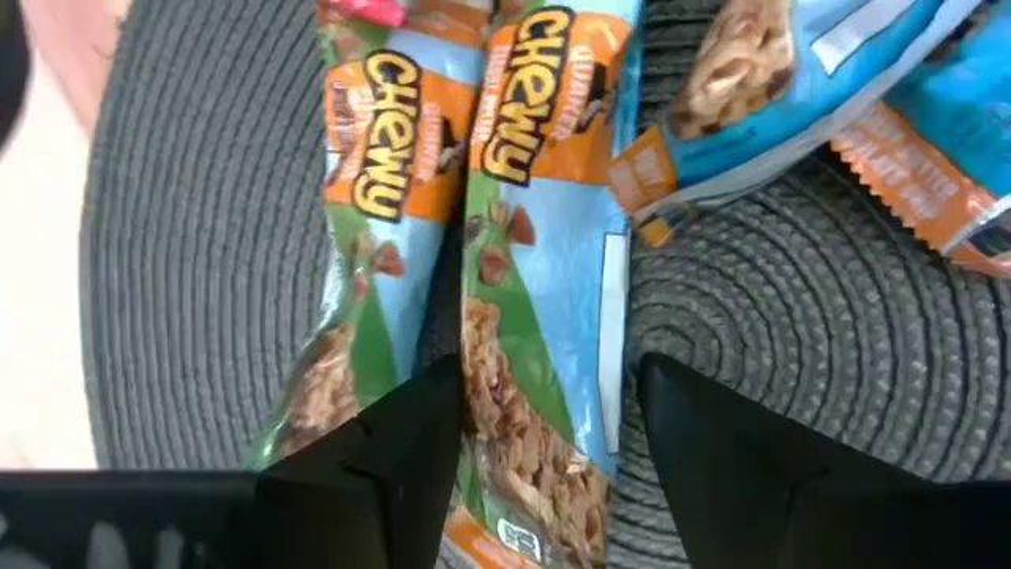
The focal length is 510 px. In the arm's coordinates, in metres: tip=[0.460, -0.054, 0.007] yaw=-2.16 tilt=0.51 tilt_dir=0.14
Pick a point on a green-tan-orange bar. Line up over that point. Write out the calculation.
Green-tan-orange bar: at (537, 318)
Spot straight below the gripper: (557, 379)
Offset right in the image ≈ 0.001 m
Offset up in the image ≈ 0.014 m
Image right, in the arm's axes = (cos(yaw), sin(yaw)) = (cos(-2.16), sin(-2.16)) = (-0.556, -0.831)
Image up, in the arm's axes = (-sin(yaw), cos(yaw)) = (0.831, -0.556)
Move = offset right * image right + offset up * image up = 0.001 * (-0.556, -0.831) + 0.014 * (0.831, -0.556) = (0.011, -0.009) m
New position = tip + move = (0.460, -0.054) + (0.011, -0.009) = (0.471, -0.063) m
Distance to move = sqrt(0.011^2 + (-0.009)^2) = 0.014 m
Lined up already (within 0.02 m)? 0.014 < 0.02, so yes
